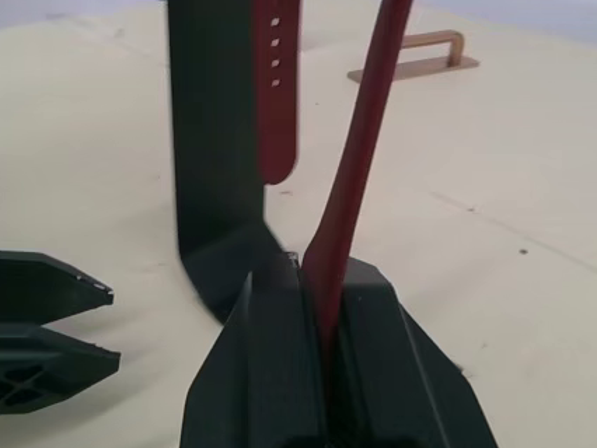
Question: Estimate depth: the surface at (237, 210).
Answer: 24.4 centimeters

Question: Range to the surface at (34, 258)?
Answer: 19.4 centimeters

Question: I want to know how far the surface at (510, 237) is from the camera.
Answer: 30.1 centimeters

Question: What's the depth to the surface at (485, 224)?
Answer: 31.0 centimeters

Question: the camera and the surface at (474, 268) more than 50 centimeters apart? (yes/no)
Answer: No

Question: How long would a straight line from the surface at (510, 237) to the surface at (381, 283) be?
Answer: 24.6 centimeters

